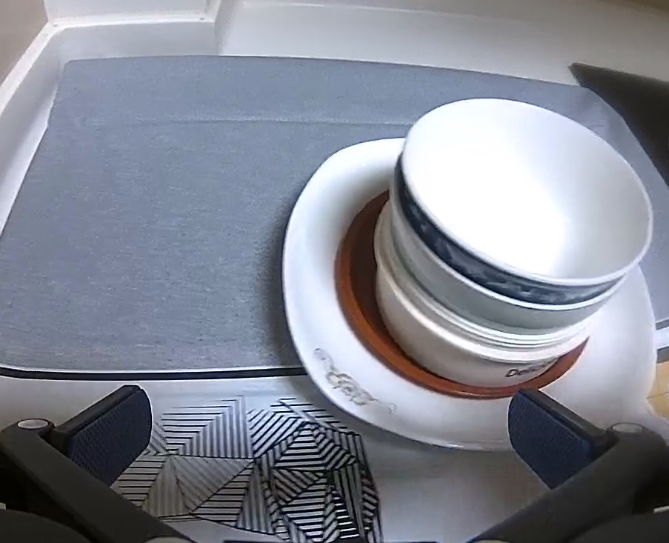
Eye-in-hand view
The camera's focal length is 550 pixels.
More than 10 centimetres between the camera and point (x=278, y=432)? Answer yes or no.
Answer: Yes
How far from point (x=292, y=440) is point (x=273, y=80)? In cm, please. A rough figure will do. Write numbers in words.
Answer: Twenty-eight centimetres
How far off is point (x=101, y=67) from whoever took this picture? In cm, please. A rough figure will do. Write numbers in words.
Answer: Thirty-nine centimetres
